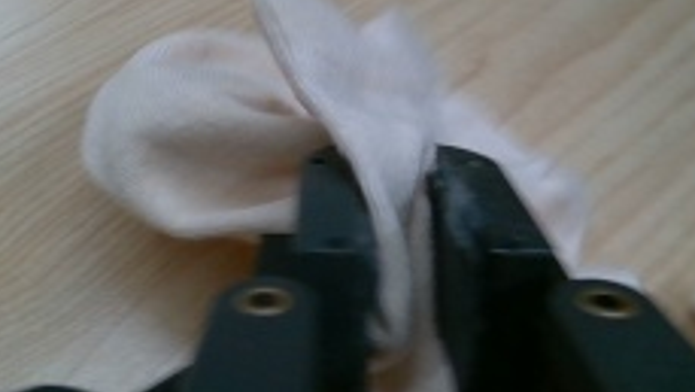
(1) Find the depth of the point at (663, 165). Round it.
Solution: The range from the camera to the point at (663, 165) is 18 cm.
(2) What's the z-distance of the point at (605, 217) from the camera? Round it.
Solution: From where the picture was taken, the point at (605, 217) is about 16 cm away.
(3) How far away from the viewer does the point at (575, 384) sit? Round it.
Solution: The range from the camera to the point at (575, 384) is 7 cm.
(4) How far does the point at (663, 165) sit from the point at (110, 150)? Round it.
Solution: The real-world distance between the point at (110, 150) and the point at (663, 165) is approximately 14 cm.
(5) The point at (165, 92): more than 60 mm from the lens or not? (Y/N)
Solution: Y
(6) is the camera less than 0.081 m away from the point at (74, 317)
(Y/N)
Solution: N
